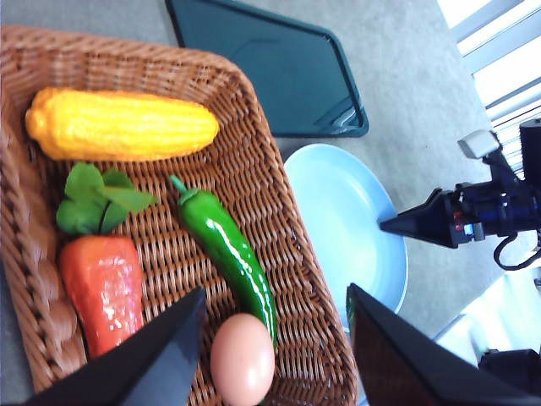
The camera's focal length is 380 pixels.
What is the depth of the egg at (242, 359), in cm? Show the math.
True size: about 4.3 cm
Opposite edges: (210, 359), (274, 359)
Size in pixels = 274 - 210 = 64 px
Distance from the camera = focal length * true size / size in pixels = 380 * 4.3 / 64 = 25.5 cm
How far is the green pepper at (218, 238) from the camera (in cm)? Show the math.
True size: about 13.1 cm
Opposite edges: (173, 175), (276, 317)
Size in pixels = sqrt((276 - 173)^2 + (317 - 175)^2) = 175 px
Distance from the camera = focal length * true size / size in pixels = 380 * 13.1 / 175 = 28.4 cm
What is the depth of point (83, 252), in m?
0.21
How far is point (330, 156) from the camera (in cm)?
44.1
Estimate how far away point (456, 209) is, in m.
0.42
